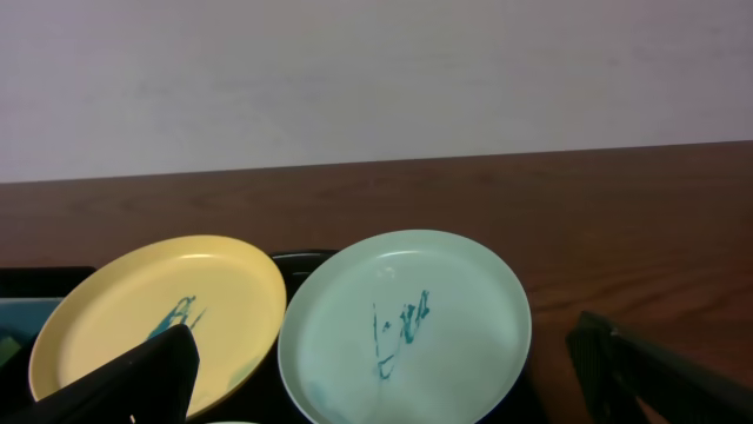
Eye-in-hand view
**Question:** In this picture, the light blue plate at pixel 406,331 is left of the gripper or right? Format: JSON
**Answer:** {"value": "right"}

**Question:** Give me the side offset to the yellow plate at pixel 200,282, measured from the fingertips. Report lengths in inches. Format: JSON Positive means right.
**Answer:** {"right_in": -6.2}

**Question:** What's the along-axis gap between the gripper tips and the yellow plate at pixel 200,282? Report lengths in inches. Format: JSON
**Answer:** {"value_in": 8.4}

